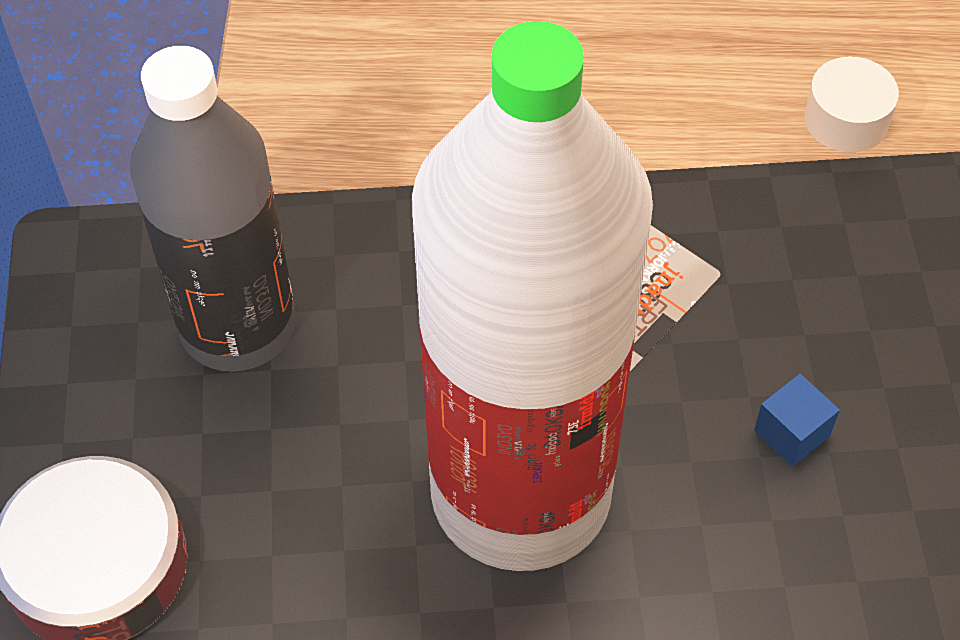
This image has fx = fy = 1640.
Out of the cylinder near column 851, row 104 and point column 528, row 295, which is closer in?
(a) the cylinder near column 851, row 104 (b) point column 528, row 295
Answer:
(b) point column 528, row 295
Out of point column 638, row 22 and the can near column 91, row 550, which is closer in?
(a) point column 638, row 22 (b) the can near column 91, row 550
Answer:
(b) the can near column 91, row 550
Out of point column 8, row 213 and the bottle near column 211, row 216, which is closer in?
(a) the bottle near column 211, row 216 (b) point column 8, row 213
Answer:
(a) the bottle near column 211, row 216
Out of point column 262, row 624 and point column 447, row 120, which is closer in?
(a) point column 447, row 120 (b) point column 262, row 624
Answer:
(b) point column 262, row 624
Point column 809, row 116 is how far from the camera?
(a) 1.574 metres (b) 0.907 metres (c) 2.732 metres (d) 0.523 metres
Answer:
(b) 0.907 metres
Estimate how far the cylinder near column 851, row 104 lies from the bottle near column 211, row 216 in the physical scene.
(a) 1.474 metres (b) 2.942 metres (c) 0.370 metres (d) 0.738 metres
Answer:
(c) 0.370 metres
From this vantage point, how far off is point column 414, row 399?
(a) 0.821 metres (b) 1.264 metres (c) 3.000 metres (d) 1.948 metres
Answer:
(a) 0.821 metres
